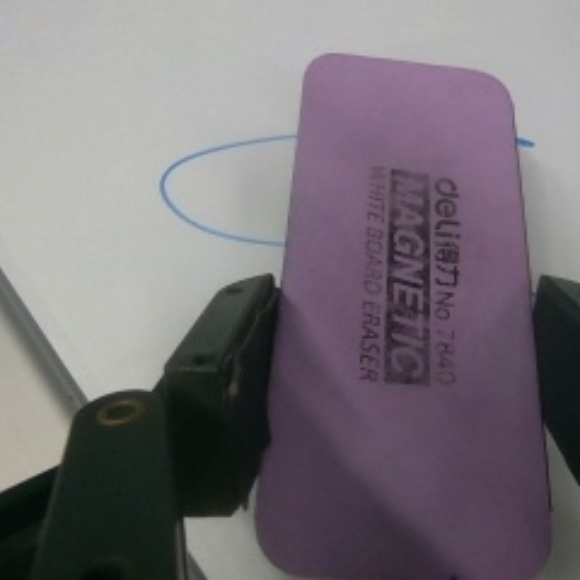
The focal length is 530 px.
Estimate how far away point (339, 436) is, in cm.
8.5
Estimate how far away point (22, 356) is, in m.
0.135
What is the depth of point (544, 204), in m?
0.146
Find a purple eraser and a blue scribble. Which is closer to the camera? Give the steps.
Purple eraser: pixel (404, 486), depth ~ 8.2 cm
Blue scribble: pixel (240, 143), depth ~ 16.0 cm
Depths: 8.2 < 16.0
Answer: purple eraser
